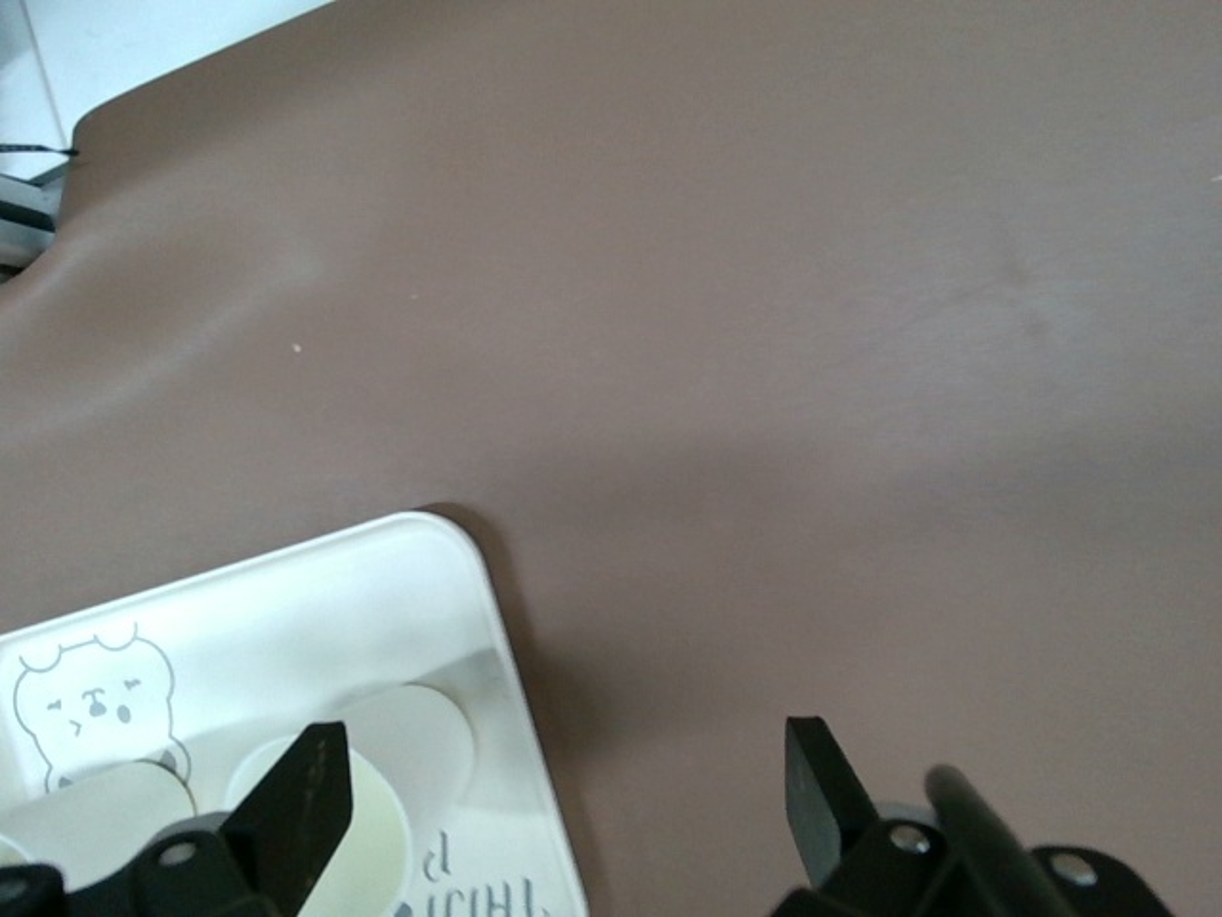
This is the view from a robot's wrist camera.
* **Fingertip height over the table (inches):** 6.1
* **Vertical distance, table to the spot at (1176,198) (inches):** 0.0
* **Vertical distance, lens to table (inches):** 12.1
